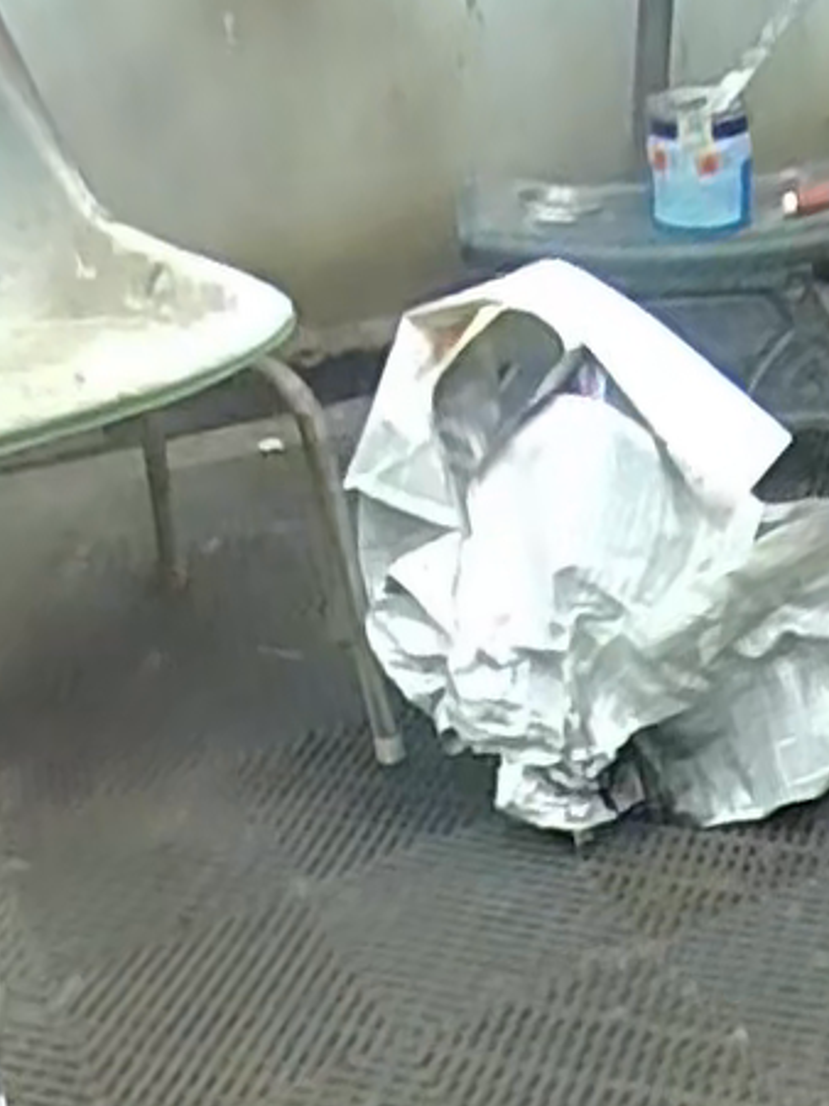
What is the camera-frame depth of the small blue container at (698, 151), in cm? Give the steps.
Opposite edges: (698, 85), (699, 235)
Physical size parallel to the image plane ≈ 14.6 cm
Size in the image = √((699 - 698)² + (235 - 85)²) = 150 px
Focal length ≈ 1550 px
Depth = focal length · physical size / size in the image = 1550 · 14.6 / 150 = 150.9 cm
